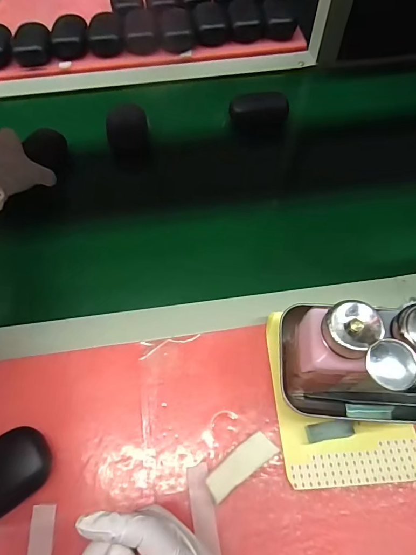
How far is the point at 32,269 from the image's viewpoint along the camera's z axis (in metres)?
0.53

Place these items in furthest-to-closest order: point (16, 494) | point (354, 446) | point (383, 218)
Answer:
point (383, 218) → point (354, 446) → point (16, 494)

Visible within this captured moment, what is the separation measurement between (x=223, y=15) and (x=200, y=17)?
4.1 centimetres

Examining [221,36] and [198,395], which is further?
[221,36]

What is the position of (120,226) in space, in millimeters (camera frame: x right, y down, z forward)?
(-146, -86, 613)

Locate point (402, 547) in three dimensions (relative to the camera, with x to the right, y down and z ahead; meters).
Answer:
(0.162, 0.225, 0.308)

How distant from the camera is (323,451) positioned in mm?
339

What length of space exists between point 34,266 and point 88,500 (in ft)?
1.08

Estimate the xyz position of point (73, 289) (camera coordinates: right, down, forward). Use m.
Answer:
(-0.212, 0.019, 0.580)

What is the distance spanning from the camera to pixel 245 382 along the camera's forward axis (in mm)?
368

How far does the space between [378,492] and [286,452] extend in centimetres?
8.4

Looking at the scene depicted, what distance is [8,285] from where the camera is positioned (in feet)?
1.65

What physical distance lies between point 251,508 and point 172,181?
48.5 centimetres

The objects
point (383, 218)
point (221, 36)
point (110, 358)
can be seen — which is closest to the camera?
point (110, 358)

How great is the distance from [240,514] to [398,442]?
158 mm

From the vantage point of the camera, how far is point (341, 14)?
21.97 inches

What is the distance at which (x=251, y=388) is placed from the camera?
1.199 ft

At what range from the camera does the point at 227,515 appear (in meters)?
0.32

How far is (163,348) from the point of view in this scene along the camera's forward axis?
38.5 cm

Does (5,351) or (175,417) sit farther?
(5,351)

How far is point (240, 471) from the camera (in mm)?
330

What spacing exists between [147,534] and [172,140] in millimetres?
528
